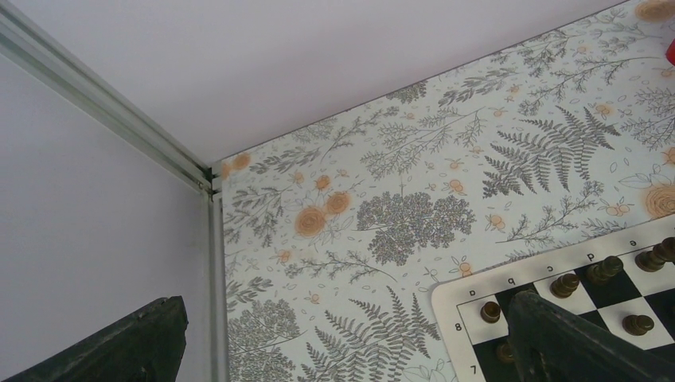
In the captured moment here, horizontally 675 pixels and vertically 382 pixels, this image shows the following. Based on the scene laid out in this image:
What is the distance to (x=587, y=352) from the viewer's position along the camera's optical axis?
0.064 metres

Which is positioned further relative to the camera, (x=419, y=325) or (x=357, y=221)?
(x=357, y=221)

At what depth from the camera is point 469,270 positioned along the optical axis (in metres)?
0.345

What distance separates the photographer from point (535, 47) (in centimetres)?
44.6

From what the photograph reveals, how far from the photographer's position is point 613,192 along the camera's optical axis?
0.337m

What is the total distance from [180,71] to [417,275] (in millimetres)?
360

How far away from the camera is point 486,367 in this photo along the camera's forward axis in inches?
11.89

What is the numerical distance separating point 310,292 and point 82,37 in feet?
1.179

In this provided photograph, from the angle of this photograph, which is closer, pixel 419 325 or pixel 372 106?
pixel 419 325

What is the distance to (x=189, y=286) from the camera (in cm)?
44.8

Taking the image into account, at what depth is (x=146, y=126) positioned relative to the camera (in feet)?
1.468

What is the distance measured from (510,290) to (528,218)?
7.7 cm

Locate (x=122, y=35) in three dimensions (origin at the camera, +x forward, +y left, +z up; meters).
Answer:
(0.360, 0.228, 0.163)

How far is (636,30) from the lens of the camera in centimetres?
41.3

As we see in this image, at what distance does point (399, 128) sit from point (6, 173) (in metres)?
0.400

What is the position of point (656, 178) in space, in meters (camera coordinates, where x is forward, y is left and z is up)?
(0.332, -0.309, 0.011)

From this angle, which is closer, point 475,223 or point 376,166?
point 475,223

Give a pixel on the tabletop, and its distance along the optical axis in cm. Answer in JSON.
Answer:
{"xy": [398, 158], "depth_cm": 43.0}
